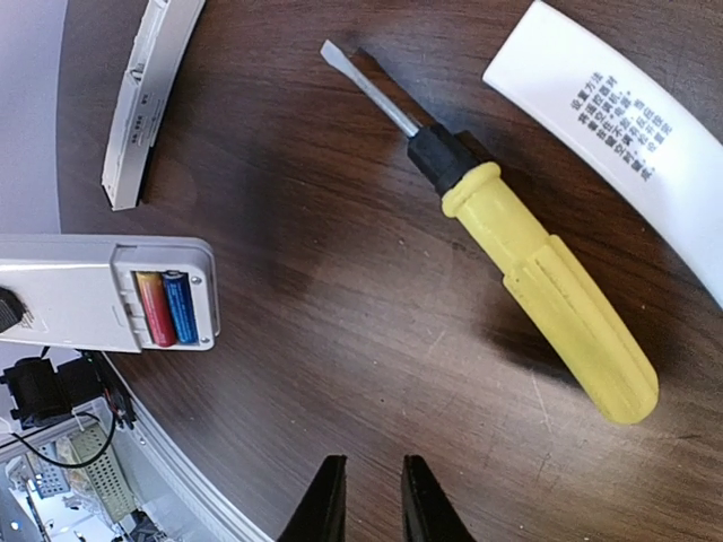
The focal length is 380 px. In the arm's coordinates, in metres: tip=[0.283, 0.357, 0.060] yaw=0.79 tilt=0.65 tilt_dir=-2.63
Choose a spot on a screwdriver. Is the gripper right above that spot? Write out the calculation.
Screwdriver: at (546, 279)
Where the gripper would land: (450, 395)
Offset right in the image ≈ 0.030 m
Offset up in the image ≈ 0.051 m
Image right, in the arm's axes = (cos(yaw), sin(yaw)) = (cos(0.79), sin(0.79)) = (0.704, 0.710)
Image up, in the arm's axes = (-sin(yaw), cos(yaw)) = (-0.710, 0.704)
Move = offset right × image right + offset up × image up = 0.030 × (0.704, 0.710) + 0.051 × (-0.710, 0.704) = (-0.015, 0.057) m
Target = tip + move = (0.283, 0.357) + (-0.015, 0.057) = (0.268, 0.414) m
Distance to move = √((-0.015)² + 0.057²) = 0.059 m
Lined up (within 0.02 m)? 0.059 ≥ 0.02, so no
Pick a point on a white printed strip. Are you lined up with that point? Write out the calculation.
White printed strip: at (578, 87)
Where the gripper would land: (450, 395)
Offset right in the image ≈ 0.036 m
Offset up in the image ≈ 0.099 m
Image right, in the arm's axes = (cos(yaw), sin(yaw)) = (cos(0.79), sin(0.79)) = (0.704, 0.710)
Image up, in the arm's axes = (-sin(yaw), cos(yaw)) = (-0.710, 0.704)
Move = offset right × image right + offset up × image up = 0.036 × (0.704, 0.710) + 0.099 × (-0.710, 0.704) = (-0.045, 0.095) m
Target = tip + move = (0.283, 0.357) + (-0.045, 0.095) = (0.238, 0.452) m
Distance to move = √((-0.045)² + 0.095²) = 0.105 m
Lined up (within 0.02 m)? 0.105 ≥ 0.02, so no
